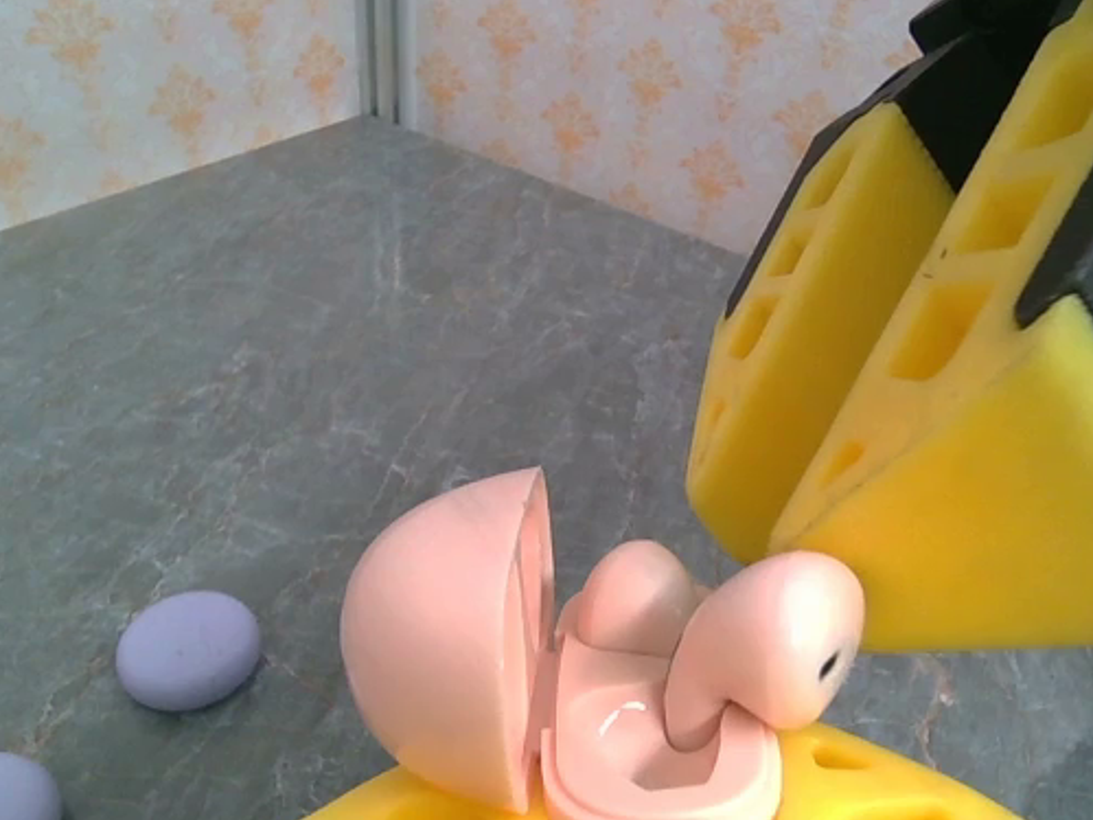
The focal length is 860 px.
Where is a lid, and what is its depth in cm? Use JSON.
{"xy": [450, 599], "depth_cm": 6.6}
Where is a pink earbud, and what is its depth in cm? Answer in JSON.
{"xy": [772, 643], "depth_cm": 7.1}
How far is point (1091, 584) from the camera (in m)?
0.073
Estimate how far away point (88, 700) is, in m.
0.318
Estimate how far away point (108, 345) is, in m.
0.476
